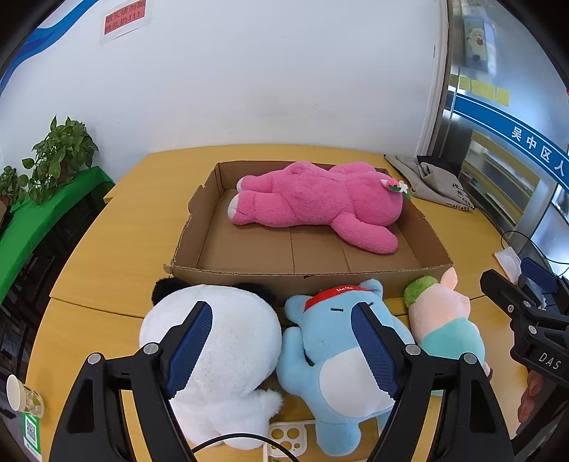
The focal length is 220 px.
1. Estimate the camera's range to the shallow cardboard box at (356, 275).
27.2 cm
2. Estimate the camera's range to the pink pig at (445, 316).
22.2 cm
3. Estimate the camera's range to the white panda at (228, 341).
17.5 cm
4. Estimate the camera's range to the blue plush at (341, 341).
20.9 cm
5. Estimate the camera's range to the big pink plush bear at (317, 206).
39.6 cm
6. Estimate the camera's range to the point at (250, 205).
41.7 cm
